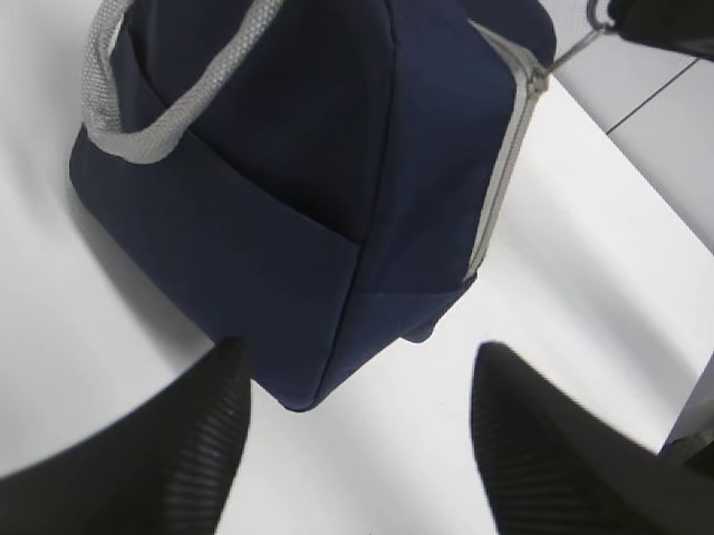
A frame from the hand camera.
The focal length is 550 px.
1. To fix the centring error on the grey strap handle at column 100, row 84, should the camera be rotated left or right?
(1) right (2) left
(2)
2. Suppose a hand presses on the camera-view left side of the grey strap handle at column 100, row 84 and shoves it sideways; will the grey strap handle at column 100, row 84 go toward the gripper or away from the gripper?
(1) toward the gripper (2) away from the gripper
(1)
